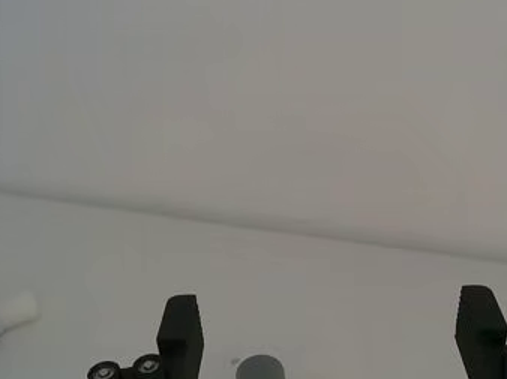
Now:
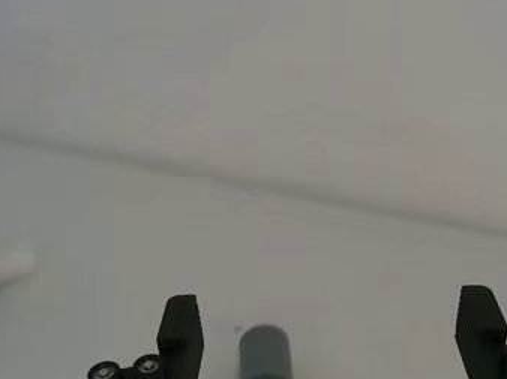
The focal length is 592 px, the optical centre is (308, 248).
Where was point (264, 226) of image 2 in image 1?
[258, 262]
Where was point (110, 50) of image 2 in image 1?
[104, 102]
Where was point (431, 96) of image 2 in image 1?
[410, 130]
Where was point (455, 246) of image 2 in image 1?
[443, 272]
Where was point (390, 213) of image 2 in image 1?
[380, 243]
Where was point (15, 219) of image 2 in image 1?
[17, 267]
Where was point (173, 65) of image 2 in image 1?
[164, 113]
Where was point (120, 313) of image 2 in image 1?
[121, 352]
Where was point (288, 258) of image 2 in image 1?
[282, 291]
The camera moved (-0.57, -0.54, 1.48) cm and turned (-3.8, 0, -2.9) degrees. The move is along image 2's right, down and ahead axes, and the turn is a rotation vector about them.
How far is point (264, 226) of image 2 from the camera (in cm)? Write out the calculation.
In image 1: (258, 262)
Lens distortion: small
With the camera's turn undone = (258, 262) rotated by (3.8, 0, 2.9) degrees = (258, 220)
Parallax in x = 258 − 264 = -6 px, too small to triangulate
Depth by eye ≈ 46.8 cm
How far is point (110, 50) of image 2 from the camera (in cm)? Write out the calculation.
In image 1: (104, 102)
Lens distortion: small
With the camera's turn undone = (104, 102) rotated by (3.8, 0, 2.9) degrees = (109, 49)
Parallax in x = 109 − 110 = -1 px, too small to triangulate
Depth by eye ≈ 47.2 cm
